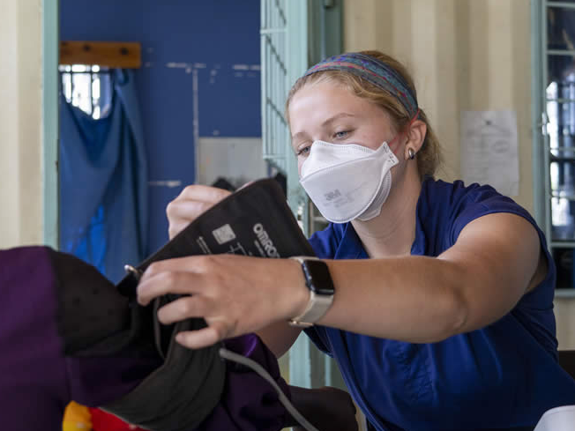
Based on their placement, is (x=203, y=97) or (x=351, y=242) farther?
(x=203, y=97)

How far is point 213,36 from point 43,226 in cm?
214

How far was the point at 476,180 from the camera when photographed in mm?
3526

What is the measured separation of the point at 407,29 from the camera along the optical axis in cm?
348

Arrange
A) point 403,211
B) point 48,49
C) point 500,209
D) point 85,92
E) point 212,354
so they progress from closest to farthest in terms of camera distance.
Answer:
1. point 212,354
2. point 500,209
3. point 403,211
4. point 48,49
5. point 85,92

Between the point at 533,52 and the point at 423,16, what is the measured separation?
1.50 feet

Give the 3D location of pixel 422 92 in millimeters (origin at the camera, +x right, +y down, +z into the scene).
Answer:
(523, -478, 3497)

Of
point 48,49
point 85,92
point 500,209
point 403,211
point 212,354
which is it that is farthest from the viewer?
point 85,92

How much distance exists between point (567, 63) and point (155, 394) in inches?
122

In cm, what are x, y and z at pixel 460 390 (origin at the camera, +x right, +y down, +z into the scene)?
(31, 31, 162)

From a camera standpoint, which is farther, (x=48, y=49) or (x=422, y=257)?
(x=48, y=49)

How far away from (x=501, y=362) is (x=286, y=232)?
71 cm

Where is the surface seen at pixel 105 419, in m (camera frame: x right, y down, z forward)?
(-0.67, 0.75, 3.16)

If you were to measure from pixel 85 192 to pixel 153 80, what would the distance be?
0.75m

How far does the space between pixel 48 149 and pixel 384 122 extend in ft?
5.65

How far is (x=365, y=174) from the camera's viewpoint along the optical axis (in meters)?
1.70

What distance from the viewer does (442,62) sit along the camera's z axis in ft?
11.5

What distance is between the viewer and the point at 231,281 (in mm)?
919

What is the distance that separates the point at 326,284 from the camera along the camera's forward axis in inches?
38.6

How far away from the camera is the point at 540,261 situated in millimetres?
1548

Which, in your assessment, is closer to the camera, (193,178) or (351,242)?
(351,242)

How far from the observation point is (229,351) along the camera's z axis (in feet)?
3.43

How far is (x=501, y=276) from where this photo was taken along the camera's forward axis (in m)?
1.26
